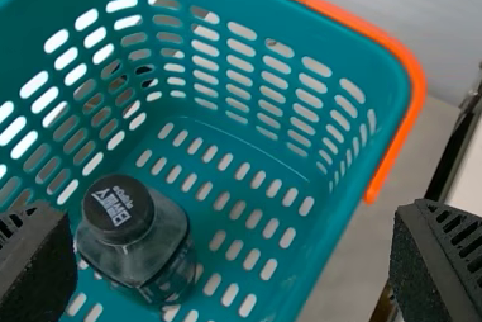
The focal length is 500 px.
The black-capped bottle at (139,241) lies at a distance from the basket at (278,77) of about 18 centimeters.
The true width of the black-capped bottle is 6 centimeters.
Between the basket and the black-capped bottle, the one lying at greater depth is the basket.
